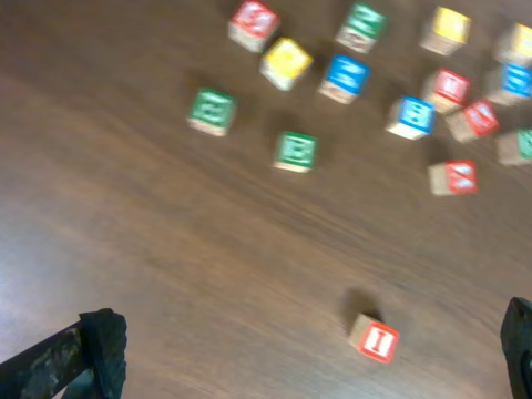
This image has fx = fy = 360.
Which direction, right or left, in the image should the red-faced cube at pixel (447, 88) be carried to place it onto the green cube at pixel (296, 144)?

left

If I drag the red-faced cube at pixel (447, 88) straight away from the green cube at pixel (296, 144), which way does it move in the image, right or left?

right

